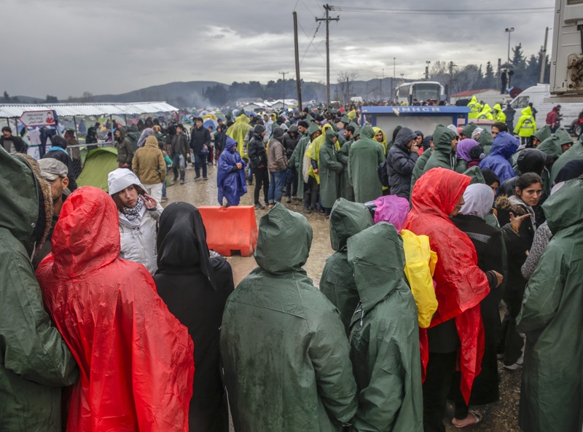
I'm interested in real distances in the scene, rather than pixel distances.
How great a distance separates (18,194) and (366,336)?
71.8 inches

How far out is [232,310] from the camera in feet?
7.72

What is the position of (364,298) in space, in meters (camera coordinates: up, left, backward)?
(-0.45, -0.40, -2.44)

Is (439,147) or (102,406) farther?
(439,147)

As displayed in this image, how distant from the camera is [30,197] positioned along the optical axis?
2.02 m

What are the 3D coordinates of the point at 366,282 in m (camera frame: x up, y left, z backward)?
(-0.36, -0.41, -2.43)

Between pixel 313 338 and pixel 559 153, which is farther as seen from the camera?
pixel 559 153

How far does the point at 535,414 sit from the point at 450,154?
446cm

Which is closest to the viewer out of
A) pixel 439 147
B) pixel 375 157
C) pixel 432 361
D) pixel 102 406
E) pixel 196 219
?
pixel 102 406

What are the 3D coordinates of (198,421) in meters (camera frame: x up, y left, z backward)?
(-1.28, 0.58, -2.77)

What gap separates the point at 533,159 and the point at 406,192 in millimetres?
2633

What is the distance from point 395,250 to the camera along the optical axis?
2424mm

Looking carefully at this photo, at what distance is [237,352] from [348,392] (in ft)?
1.97

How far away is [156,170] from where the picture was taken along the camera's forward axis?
369 inches

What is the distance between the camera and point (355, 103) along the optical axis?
51.7 metres

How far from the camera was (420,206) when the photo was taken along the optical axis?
3.47 meters

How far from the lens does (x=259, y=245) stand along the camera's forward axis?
228 centimetres

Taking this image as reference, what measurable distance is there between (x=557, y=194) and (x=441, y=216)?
2.50ft

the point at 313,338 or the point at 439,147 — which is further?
the point at 439,147

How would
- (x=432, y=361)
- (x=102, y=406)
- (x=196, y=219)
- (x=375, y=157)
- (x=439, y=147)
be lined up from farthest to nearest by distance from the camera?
1. (x=375, y=157)
2. (x=439, y=147)
3. (x=432, y=361)
4. (x=196, y=219)
5. (x=102, y=406)

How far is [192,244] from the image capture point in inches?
103

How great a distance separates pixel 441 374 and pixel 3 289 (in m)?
2.91

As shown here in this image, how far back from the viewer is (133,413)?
2.09 meters
